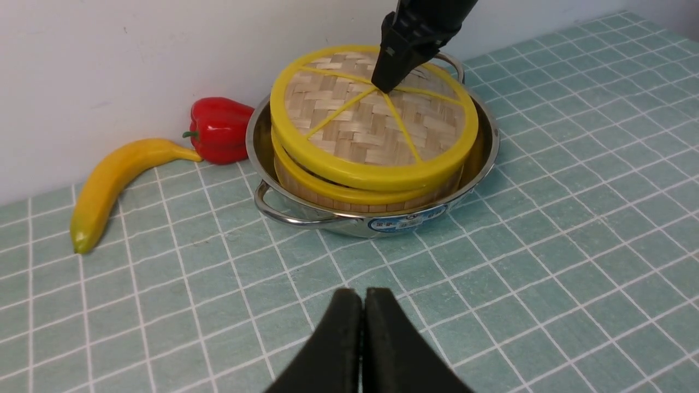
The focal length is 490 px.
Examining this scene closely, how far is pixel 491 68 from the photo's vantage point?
2.517ft

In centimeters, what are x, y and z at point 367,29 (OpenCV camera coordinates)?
(2.1, -22.7, 64.5)

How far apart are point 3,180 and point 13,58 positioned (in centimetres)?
15.2

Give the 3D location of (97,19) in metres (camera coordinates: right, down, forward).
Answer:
(-0.250, -0.181, 0.487)

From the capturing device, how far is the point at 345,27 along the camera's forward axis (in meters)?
0.627

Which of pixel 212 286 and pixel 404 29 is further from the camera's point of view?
pixel 212 286

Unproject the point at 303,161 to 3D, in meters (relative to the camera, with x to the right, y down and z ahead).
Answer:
(-0.047, -0.040, 0.472)

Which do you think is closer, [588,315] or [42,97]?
[588,315]

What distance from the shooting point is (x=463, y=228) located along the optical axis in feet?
1.760

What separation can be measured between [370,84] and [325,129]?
82mm

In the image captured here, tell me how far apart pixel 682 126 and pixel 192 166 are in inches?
25.43

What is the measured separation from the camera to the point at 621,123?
2.198 feet

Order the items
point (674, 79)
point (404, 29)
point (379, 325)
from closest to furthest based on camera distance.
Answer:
point (379, 325)
point (404, 29)
point (674, 79)

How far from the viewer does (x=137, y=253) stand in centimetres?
51.3

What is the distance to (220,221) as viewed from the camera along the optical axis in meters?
0.543

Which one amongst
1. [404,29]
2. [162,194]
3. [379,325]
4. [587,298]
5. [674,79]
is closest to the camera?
[379,325]

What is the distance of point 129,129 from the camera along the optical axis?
58.1cm

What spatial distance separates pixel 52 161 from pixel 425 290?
441mm

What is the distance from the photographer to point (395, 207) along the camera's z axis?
0.477 meters

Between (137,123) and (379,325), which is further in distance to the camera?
(137,123)

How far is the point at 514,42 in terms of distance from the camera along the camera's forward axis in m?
0.810

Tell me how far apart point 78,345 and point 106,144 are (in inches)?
9.62

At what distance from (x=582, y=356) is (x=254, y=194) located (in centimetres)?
37.2
